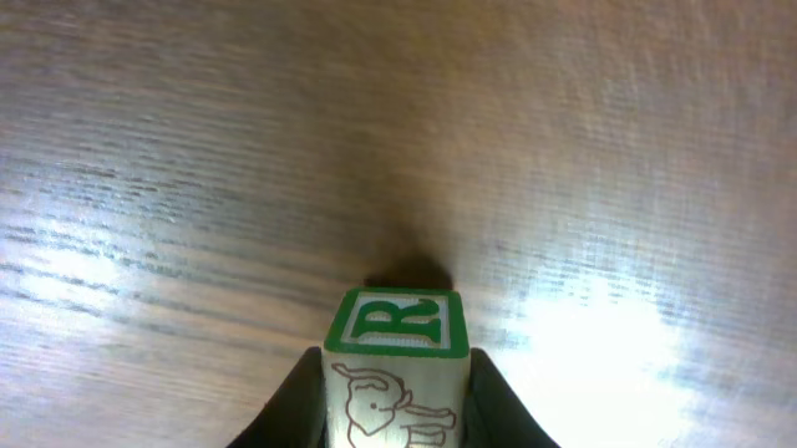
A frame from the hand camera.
Operator: Find the depth of the green-printed block at [394, 322].
Robot: Around 3.5 inches.
Operator: Gripper-frame vertical error to the green-printed block at [394, 322]?
Robot: Approximately 0.6 inches up.
